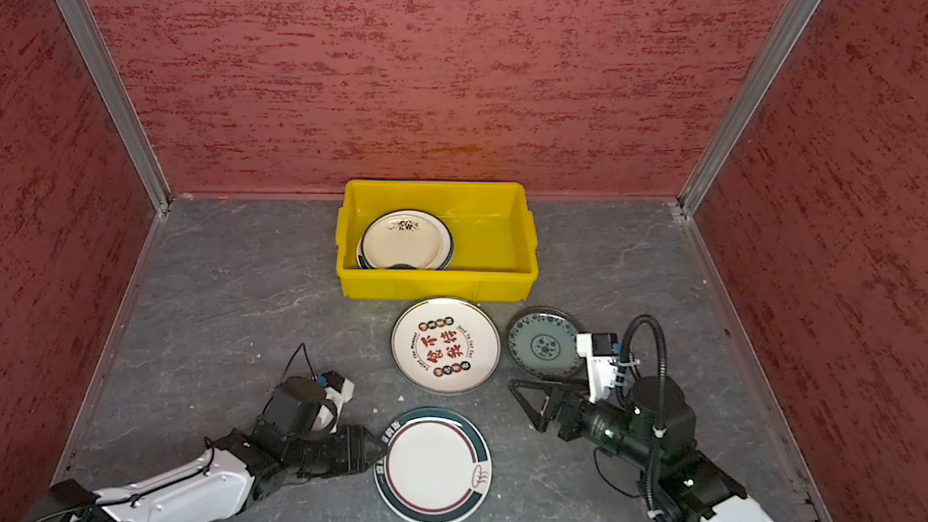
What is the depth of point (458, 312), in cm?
103.2
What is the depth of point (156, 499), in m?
0.504
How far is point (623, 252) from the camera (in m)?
1.162
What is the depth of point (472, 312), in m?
1.031
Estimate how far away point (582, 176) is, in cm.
123.8
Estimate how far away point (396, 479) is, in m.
0.844
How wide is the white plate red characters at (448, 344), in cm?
19.0
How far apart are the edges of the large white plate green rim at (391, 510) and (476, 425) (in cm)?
18.2
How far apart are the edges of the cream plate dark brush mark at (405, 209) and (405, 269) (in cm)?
13.5
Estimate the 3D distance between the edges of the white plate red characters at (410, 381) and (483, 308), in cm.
19.5
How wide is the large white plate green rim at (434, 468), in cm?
17.9
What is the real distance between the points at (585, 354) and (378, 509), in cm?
38.3
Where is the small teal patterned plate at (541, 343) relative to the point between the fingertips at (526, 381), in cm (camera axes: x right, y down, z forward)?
7.3, -2.2, 20.2
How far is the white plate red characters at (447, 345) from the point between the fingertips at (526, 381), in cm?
22.1
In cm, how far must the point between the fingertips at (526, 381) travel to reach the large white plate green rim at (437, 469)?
20.1
